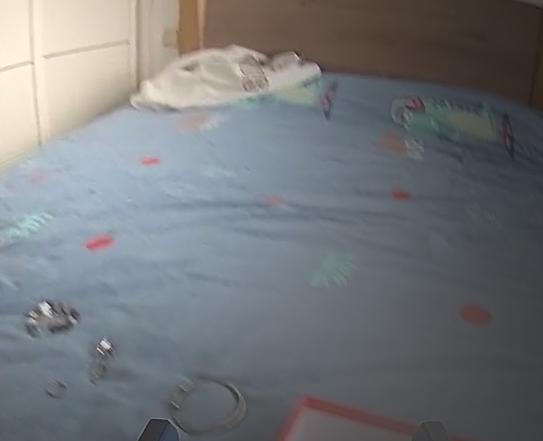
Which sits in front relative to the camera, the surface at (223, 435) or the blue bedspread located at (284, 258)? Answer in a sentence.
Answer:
Of the surface at (223, 435) and the blue bedspread located at (284, 258), the lower depth value goes to the surface at (223, 435).
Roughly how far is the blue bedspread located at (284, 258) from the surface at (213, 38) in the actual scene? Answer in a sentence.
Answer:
In the real scene, the blue bedspread located at (284, 258) and the surface at (213, 38) are separated by 1.549 meters, point to point.
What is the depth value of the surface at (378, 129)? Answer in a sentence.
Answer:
Along the camera's viewing axis, the surface at (378, 129) is 1.341 meters out.
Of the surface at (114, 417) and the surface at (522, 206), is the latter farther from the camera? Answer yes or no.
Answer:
Yes
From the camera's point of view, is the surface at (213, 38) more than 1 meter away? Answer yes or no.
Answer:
Yes
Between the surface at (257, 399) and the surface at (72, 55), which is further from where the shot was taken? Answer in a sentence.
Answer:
Depth comparison of the surface at (72, 55) and the surface at (257, 399): the farther is the surface at (72, 55).
